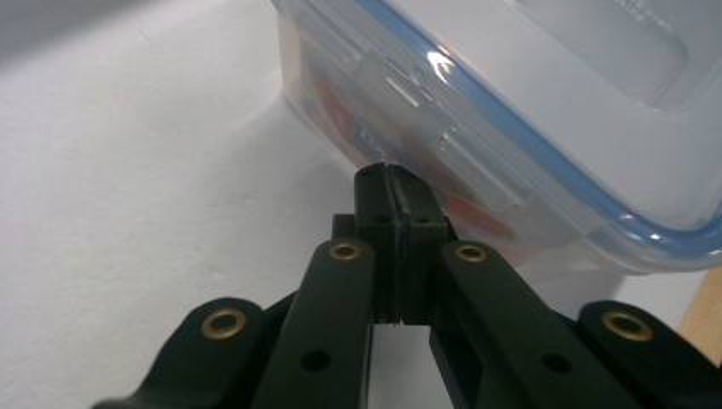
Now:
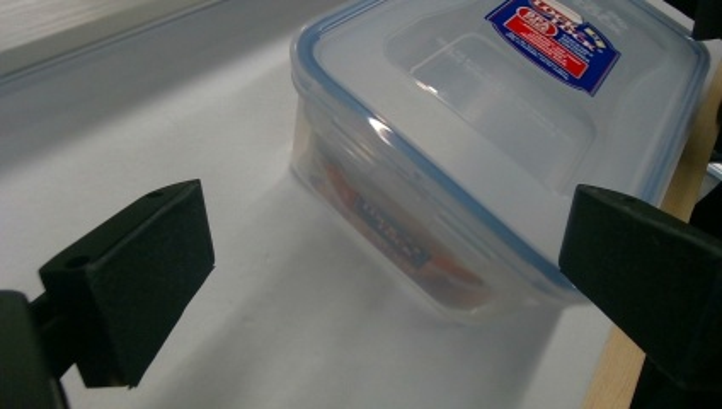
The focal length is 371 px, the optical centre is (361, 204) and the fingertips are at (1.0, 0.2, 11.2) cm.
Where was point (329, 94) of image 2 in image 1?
out of view
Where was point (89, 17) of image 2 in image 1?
out of view
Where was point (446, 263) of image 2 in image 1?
[465, 207]
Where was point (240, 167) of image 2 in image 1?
[222, 92]
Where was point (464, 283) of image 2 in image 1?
[488, 237]
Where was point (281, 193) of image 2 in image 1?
[270, 123]
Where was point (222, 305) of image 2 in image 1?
[187, 252]
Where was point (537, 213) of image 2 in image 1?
[607, 132]
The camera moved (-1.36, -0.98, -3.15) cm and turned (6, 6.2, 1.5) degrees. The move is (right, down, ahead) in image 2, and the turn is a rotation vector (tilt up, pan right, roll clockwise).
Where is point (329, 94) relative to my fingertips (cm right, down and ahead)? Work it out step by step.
Same point in image 1: out of view, so can't triangulate
Depth ≈ 11.7 cm
Right of the camera = (x − centre x) × depth ÷ focal length = (329 − 361) × 11.7 ÷ 371 = -1.0 cm
Down from the camera = (y − centre y) × depth ÷ focal length = (94 − 204) × 11.7 ÷ 371 = -3.5 cm
Offset = (right, down, depth) − fingertips = (-1.0, -3.5, 11.7) − (1.0, 0.2, 11.2) = (-2.0, -3.7, 0.5) cm
Would closing now pinch that exact spot? no
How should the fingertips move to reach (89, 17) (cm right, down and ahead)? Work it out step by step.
Same point in image 1: out of view, so can't triangulate
Depth ≈ 16.9 cm
Right of the camera = (x − centre x) × depth ÷ focal length = (89 − 361) × 16.9 ÷ 371 = -12.4 cm
Down from the camera = (y − centre y) × depth ÷ focal length = (17 − 204) × 16.9 ÷ 371 = -8.5 cm
Offset = (right, down, depth) − fingertips = (-12.4, -8.5, 16.9) − (1.0, 0.2, 11.2) = (-13.4, -8.7, 5.7) cm
Would closing now pinch that exact spot? no
